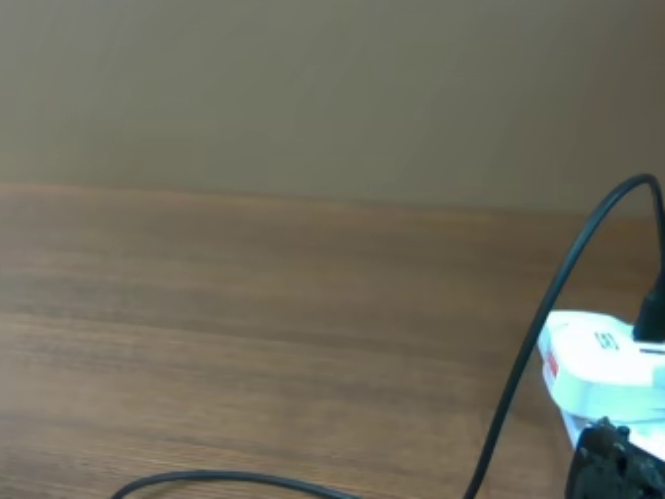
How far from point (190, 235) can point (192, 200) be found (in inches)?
3.18

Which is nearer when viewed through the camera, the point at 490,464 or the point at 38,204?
the point at 490,464

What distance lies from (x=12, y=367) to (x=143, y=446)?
0.377 ft

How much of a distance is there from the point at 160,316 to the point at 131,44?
0.924ft

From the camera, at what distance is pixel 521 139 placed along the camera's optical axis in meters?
0.62

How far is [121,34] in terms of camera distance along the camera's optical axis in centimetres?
57.5

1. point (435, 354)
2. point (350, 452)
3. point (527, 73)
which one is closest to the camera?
point (350, 452)

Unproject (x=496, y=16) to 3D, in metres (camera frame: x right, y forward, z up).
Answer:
(0.140, 0.564, 0.203)

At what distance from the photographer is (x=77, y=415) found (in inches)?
14.09

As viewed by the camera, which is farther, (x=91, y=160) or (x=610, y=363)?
(x=91, y=160)

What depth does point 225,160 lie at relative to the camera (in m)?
0.63

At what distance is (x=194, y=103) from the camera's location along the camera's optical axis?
606mm

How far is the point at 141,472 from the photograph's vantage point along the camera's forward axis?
0.33 meters

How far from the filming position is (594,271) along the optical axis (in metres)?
0.55

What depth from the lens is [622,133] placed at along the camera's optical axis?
0.61 metres

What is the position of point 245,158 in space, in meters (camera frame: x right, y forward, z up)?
(-0.088, 0.632, 0.091)

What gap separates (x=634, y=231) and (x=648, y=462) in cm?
59.2

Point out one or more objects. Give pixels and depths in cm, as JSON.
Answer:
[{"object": "plain tan wall", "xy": [227, 4], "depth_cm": 56.2}]
